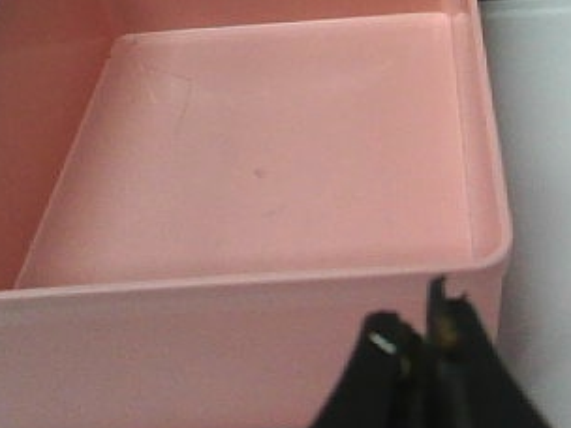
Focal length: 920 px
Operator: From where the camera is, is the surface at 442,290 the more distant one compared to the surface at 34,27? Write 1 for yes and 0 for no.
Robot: 0
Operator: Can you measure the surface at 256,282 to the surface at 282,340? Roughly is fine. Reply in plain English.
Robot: The distance of the surface at 256,282 from the surface at 282,340 is about 3 cm.
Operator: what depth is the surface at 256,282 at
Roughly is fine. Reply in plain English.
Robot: The depth of the surface at 256,282 is 31 cm.
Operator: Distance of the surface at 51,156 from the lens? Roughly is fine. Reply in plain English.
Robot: The surface at 51,156 is at a depth of 51 cm.
